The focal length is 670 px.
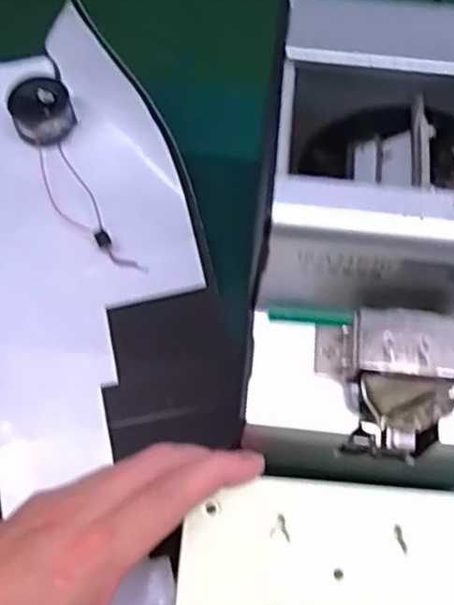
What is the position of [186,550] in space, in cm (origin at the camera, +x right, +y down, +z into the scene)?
(-1.8, 10.8, 28.4)

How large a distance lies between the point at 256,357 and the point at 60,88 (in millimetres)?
240

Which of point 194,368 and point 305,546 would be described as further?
point 194,368

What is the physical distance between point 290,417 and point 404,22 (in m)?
0.178

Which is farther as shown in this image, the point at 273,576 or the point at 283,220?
the point at 273,576

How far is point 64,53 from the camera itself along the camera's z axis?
454mm

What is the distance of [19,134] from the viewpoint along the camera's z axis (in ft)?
1.433

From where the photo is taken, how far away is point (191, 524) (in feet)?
0.951

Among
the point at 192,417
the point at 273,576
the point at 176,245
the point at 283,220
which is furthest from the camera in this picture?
the point at 176,245

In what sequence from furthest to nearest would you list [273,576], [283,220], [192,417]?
1. [192,417]
2. [273,576]
3. [283,220]

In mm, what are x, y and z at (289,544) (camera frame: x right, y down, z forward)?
(28, 107, 291)

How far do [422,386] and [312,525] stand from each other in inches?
3.11

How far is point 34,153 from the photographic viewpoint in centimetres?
43.1

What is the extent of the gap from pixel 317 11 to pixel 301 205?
0.322 ft

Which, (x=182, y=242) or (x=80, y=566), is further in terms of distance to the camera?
(x=182, y=242)

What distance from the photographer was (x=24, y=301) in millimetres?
387

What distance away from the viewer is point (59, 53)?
45.3 cm

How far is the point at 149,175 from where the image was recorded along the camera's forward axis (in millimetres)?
426

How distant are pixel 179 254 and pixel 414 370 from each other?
0.174m

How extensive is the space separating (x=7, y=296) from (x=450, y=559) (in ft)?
0.894

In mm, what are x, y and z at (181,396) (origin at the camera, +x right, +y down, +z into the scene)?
(-26, 53, 371)

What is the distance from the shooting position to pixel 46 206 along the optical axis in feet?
1.352

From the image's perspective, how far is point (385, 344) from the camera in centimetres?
27.9
